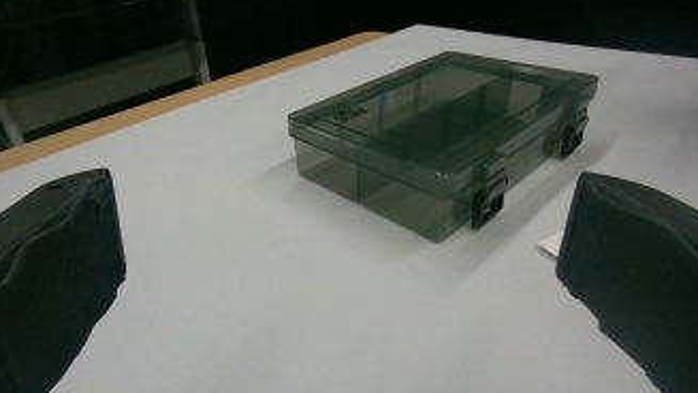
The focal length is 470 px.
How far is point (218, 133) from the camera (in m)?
0.421
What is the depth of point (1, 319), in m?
0.060
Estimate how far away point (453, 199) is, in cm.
25.1
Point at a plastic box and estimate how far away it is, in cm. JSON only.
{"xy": [425, 139], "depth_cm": 33.4}
